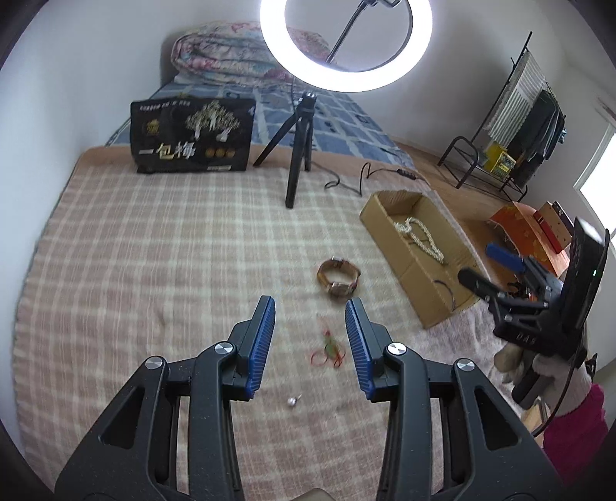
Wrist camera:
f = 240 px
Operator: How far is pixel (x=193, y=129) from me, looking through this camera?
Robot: 14.0in
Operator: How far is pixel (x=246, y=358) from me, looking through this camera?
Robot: 2.9in
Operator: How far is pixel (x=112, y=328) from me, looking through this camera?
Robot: 8.0in
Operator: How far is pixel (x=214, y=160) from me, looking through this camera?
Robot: 16.1in
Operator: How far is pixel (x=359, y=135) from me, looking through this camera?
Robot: 32.2in
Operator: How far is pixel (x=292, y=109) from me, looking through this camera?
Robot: 32.0in
